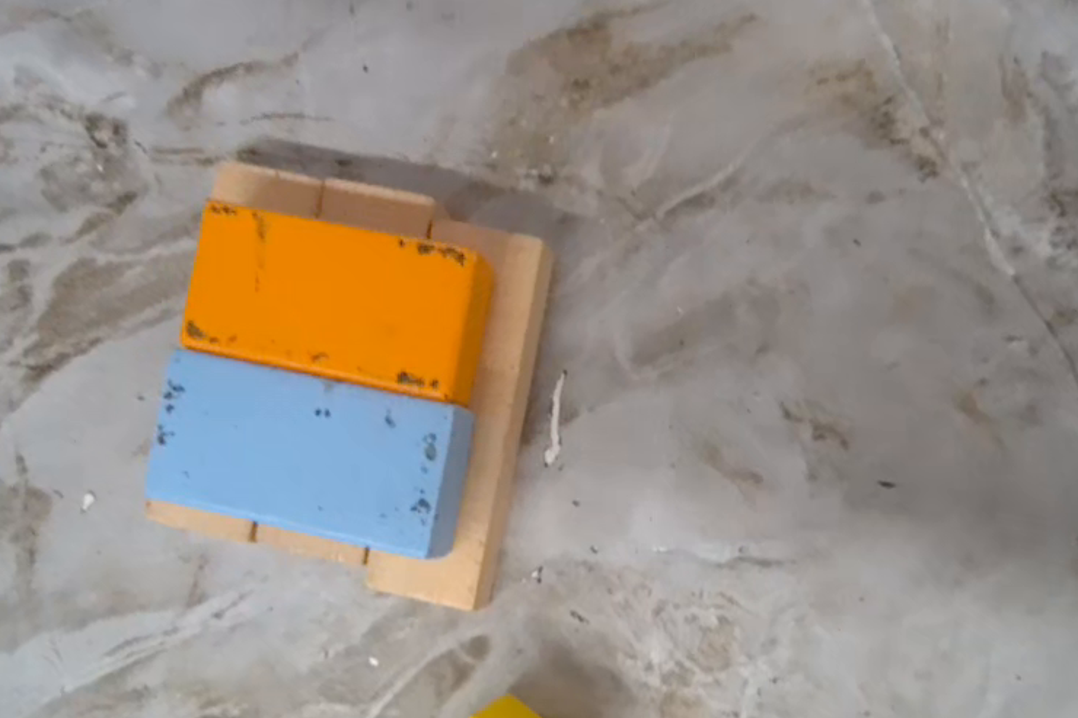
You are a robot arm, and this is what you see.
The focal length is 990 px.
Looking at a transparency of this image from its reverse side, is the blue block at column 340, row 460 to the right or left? right
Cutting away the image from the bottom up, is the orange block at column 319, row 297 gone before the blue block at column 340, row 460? no
